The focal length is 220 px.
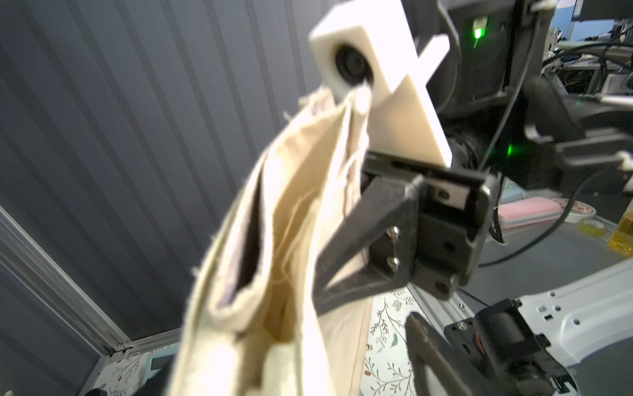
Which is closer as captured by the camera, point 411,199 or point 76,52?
point 411,199

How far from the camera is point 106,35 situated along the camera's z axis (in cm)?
31.3

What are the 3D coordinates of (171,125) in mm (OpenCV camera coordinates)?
(-247, -114, 378)

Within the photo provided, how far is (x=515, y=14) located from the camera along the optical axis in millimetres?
125

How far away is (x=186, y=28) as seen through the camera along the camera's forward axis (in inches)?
12.92

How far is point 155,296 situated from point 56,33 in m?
0.484

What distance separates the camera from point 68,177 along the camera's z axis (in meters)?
0.379

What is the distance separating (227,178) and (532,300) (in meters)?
0.515

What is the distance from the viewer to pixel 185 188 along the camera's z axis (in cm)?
42.9

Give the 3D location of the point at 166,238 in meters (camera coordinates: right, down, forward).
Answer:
(-0.315, 0.080, 0.465)

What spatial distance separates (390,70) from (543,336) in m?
0.374

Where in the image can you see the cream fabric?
(274, 240)

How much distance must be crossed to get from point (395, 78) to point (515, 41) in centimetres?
10.7

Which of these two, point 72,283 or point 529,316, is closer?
point 529,316

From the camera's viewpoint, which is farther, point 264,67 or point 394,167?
point 264,67

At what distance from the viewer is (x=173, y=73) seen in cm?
34.8

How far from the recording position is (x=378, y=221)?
0.334 ft

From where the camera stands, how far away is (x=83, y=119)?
34.9 cm
